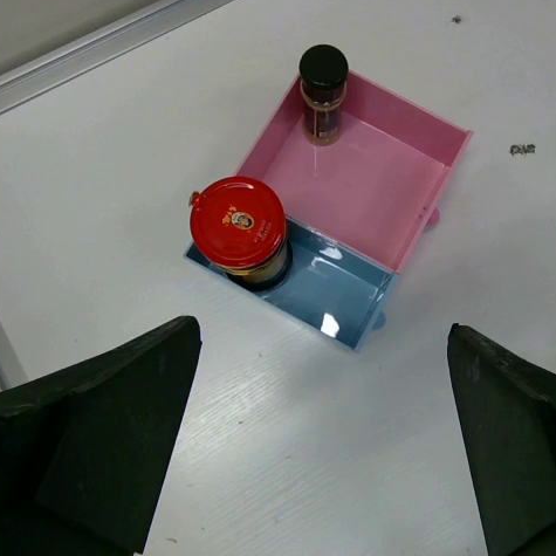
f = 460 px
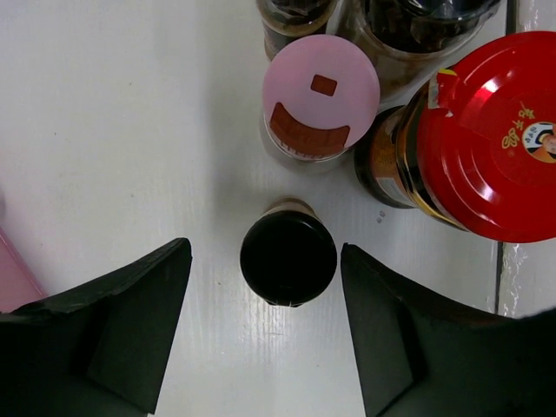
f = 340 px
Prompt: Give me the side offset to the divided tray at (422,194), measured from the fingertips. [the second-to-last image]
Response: right by 0.088 m

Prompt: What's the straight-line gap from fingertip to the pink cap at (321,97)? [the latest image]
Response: 0.067 m

